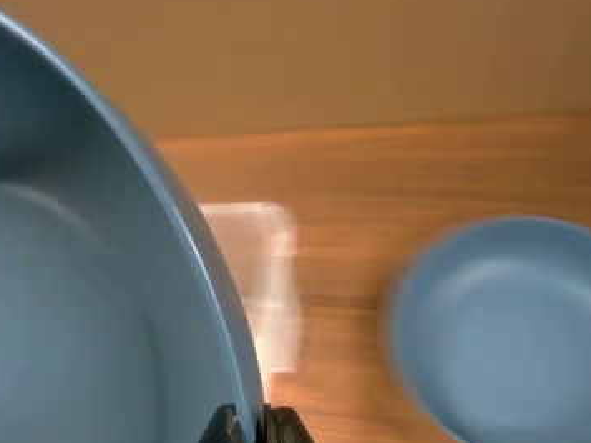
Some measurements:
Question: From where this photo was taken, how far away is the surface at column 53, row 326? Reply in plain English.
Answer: Measured from the camera, the surface at column 53, row 326 is 15.0 centimetres away.

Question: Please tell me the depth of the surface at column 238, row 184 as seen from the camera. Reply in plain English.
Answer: The surface at column 238, row 184 has a depth from the camera of 62.3 centimetres.

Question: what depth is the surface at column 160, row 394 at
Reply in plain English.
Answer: The distance between the lens and the surface at column 160, row 394 is 14.2 centimetres.

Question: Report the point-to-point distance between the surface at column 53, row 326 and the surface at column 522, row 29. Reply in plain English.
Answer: The surface at column 522, row 29 lies at a distance from the surface at column 53, row 326 of about 49.7 centimetres.

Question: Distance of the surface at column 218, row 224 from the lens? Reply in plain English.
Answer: The depth of the surface at column 218, row 224 is 43.5 centimetres.

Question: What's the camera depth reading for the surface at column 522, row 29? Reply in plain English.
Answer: As far as I can tell, the surface at column 522, row 29 is 50.8 centimetres from the camera.

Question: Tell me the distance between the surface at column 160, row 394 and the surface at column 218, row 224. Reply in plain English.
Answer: The Euclidean distance from the surface at column 160, row 394 to the surface at column 218, row 224 measures 29.8 centimetres.

